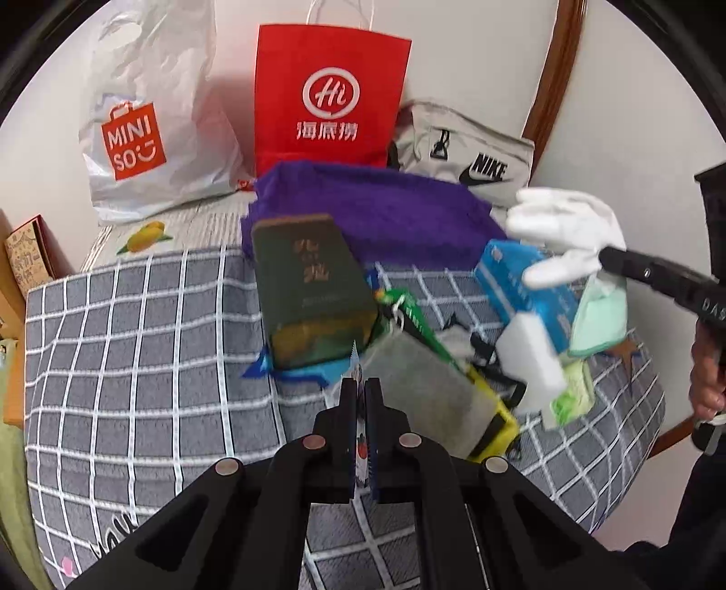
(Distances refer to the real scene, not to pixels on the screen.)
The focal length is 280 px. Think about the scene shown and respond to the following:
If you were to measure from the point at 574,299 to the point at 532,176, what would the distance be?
0.620 metres

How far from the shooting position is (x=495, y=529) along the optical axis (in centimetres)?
4.7

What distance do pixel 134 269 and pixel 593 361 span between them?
55.5 centimetres

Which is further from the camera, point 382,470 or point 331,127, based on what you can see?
point 331,127

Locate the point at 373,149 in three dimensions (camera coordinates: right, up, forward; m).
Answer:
(0.026, 0.278, 0.409)

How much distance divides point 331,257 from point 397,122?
41.1 cm

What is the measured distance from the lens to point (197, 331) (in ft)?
0.690

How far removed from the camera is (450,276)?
31.9cm

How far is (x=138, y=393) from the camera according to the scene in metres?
0.168

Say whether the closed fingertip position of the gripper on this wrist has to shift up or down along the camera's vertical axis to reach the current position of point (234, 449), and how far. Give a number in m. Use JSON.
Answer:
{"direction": "down", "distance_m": 0.057}

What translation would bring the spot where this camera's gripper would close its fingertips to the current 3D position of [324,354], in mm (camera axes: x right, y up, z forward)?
(-26, 5, 82)

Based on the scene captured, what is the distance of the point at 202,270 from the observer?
0.244 meters

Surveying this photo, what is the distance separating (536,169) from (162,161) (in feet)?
2.924

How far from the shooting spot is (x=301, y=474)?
65mm

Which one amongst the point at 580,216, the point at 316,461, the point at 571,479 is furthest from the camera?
the point at 571,479

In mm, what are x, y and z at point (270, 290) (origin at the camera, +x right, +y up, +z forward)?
(-60, 17, 183)

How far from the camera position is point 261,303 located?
0.597 feet

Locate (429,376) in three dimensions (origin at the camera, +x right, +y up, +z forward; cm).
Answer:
(5.0, -4.3, 18.9)

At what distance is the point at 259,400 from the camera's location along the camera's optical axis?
18.9cm

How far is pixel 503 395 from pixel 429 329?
9.6 centimetres

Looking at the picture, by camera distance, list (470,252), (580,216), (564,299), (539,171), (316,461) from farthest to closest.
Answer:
(539,171)
(470,252)
(564,299)
(580,216)
(316,461)

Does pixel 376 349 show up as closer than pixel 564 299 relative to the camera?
Yes

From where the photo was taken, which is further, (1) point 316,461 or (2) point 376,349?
(2) point 376,349

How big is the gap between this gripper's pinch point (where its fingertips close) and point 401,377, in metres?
0.067

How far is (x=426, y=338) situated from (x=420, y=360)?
0.028m

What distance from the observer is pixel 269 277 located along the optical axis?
0.622 feet

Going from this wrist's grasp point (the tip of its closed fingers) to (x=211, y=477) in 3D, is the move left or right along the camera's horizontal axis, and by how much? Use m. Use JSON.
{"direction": "left", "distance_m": 0.041}
